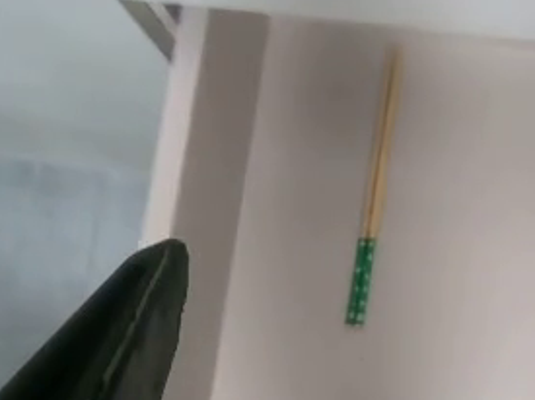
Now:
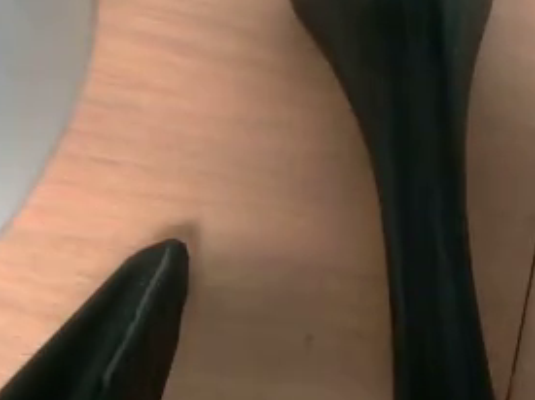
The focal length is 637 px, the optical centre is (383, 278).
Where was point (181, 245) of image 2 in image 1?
on the gripper
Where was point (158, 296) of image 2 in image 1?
on the gripper
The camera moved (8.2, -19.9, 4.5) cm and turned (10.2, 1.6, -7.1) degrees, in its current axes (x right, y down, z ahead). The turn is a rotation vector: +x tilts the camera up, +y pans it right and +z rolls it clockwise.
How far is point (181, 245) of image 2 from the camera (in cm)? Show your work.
Match in image 1: it moves with the camera, so can't triangulate
Depth by eye ~ 14.4 cm
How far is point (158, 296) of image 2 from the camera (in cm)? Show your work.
Match in image 1: it moves with the camera, so can't triangulate
Depth by eye ~ 12.2 cm
